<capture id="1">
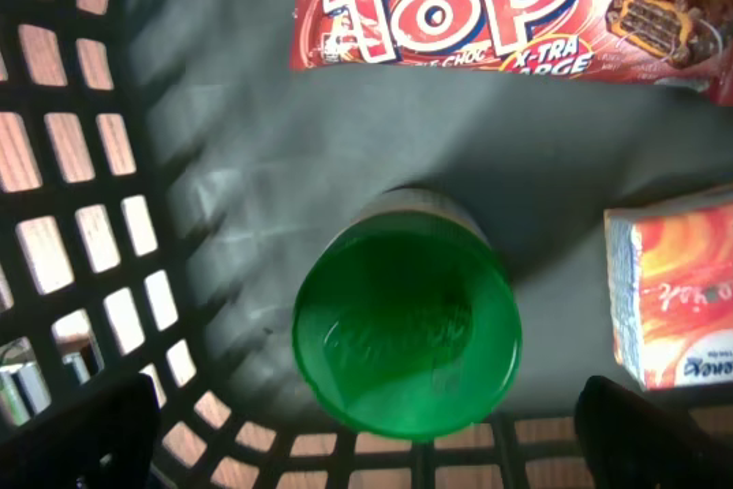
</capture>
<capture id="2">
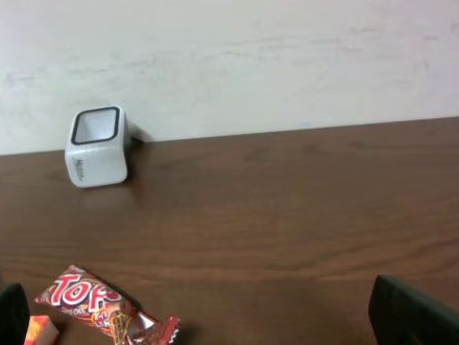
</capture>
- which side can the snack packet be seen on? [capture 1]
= right
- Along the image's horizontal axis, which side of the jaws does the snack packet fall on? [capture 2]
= left
